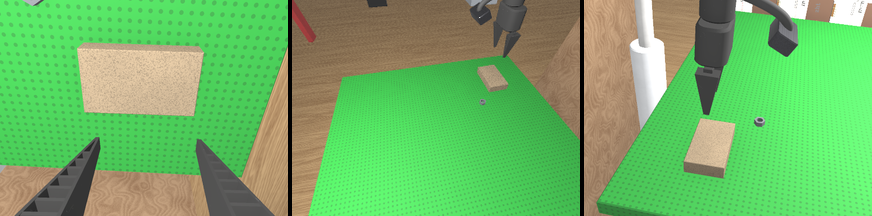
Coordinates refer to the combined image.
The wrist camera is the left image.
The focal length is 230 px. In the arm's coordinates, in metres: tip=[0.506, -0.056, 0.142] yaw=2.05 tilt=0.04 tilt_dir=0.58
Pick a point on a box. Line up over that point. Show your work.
Box: at (140, 78)
Where the gripper would land: (148, 86)
Offset right in the image: about -0.008 m
Offset up in the image: about 0.009 m
Image right, in the arm's axes = (cos(yaw), sin(yaw)) = (cos(2.05), sin(2.05)) = (-0.461, 0.887)
Image up, in the arm's axes = (-sin(yaw), cos(yaw)) = (-0.887, -0.461)
Move = offset right * image right + offset up * image up = -0.008 * (-0.461, 0.887) + 0.009 * (-0.887, -0.461) = (-0.004, -0.011) m
Goal = tip + move = (0.506, -0.056) + (-0.004, -0.011) = (0.502, -0.067) m
Length of the move = sqrt((-0.004)^2 + (-0.011)^2) = 0.012 m
Lined up to begin with (within 0.02 m)? 0.012 < 0.02, so yes
